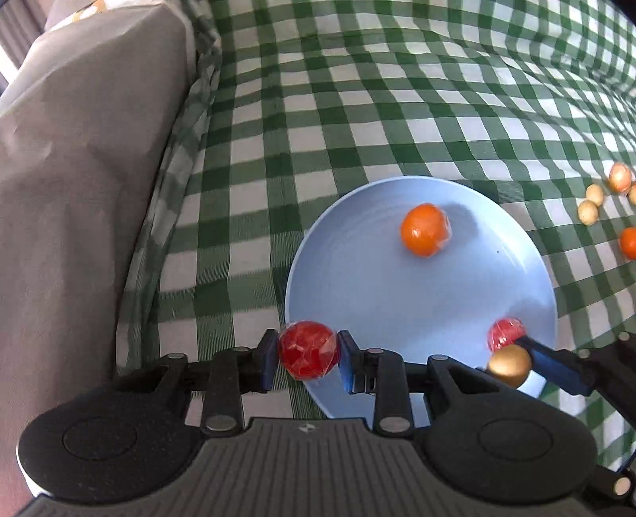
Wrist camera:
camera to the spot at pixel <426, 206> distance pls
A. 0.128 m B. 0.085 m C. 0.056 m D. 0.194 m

D

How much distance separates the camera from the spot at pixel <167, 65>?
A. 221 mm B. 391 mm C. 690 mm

A

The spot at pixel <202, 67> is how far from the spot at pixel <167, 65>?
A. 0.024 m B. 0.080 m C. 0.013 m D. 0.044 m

B

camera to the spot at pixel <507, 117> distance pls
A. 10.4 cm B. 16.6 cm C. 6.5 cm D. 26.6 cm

D

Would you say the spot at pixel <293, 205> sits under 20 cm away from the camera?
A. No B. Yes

A

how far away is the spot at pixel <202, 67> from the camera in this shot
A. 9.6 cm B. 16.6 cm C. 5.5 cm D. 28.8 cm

D

